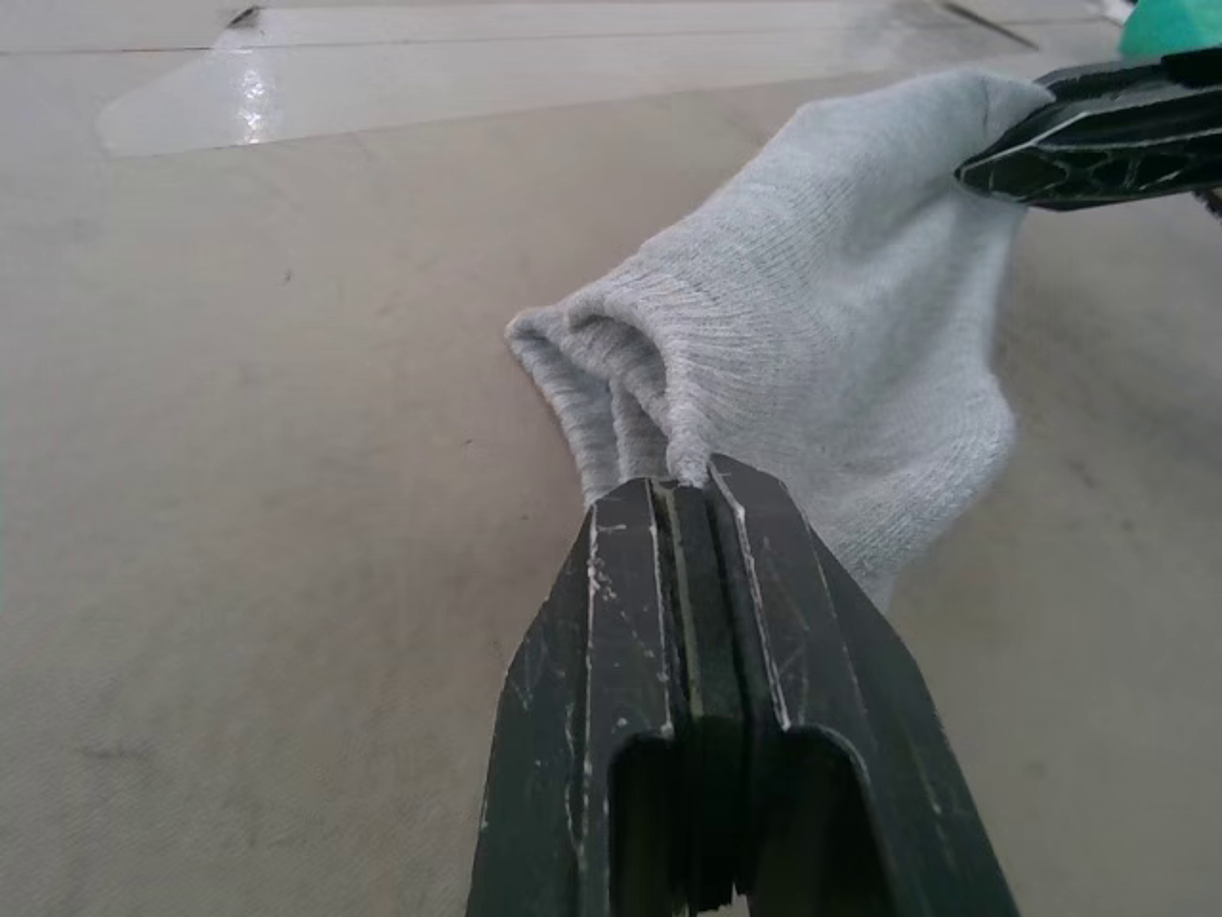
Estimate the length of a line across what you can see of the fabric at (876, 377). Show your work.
Actual span ≈ 8.0 cm
Edges: (732, 181), (968, 503)
Span in pixels = √((968 − 732)² + (503 − 181)²) = 399 px
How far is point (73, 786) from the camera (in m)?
0.09
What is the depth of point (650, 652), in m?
0.06
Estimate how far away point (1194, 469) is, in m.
0.20
